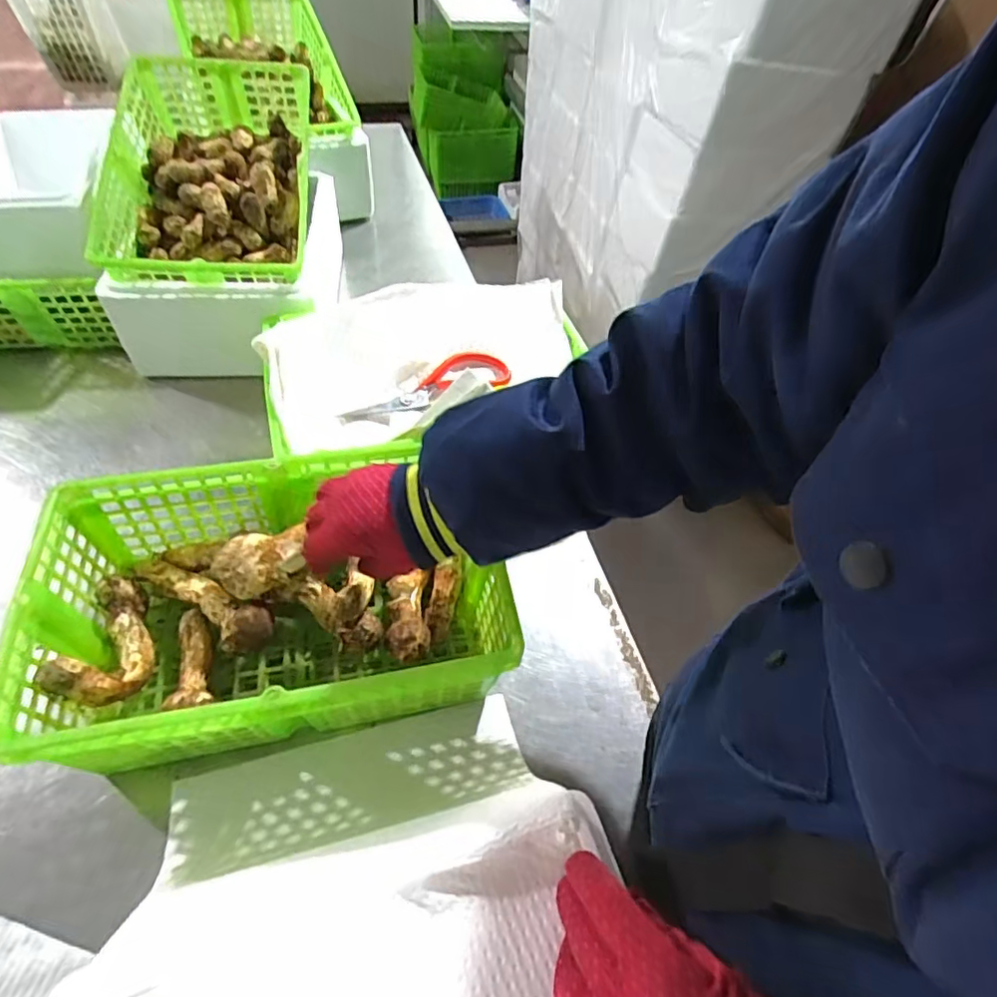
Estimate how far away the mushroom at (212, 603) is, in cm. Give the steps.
Edges: (136, 569), (270, 639)
Physical size: about 12.6 cm
Apparent size = sqrt((270 - 136)^2 + (639 - 569)^2) = 151 px
Focal length: about 590 px
Distance from the camera = focal length * physical size / apparent size = 590 * 12.6 / 151 = 49.2 cm
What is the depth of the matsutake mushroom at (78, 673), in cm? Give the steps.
Edges: (132, 580), (48, 695)
Physical size: about 11.1 cm
Apparent size = sqrt((132 - 48)^2 + (695 - 580)^2) = 142 px
Distance from the camera = focal length * physical size / apparent size = 590 * 11.1 / 142 = 46.1 cm
